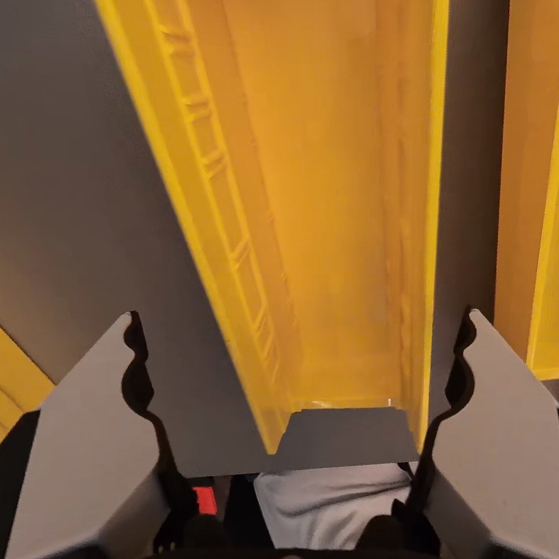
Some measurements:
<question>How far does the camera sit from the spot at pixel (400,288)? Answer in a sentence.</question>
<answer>The camera sees the spot at pixel (400,288) at a depth of 213 millimeters.</answer>
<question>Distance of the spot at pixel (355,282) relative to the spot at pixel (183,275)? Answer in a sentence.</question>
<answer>Taking depth into account, the spot at pixel (183,275) and the spot at pixel (355,282) are 155 millimeters apart.</answer>
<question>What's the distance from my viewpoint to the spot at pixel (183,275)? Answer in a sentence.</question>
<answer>The spot at pixel (183,275) is at a depth of 331 millimeters.</answer>
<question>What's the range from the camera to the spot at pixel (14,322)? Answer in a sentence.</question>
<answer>The z-distance from the camera to the spot at pixel (14,322) is 396 millimeters.</answer>
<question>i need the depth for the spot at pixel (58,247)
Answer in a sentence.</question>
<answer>The range from the camera to the spot at pixel (58,247) is 339 millimeters.</answer>
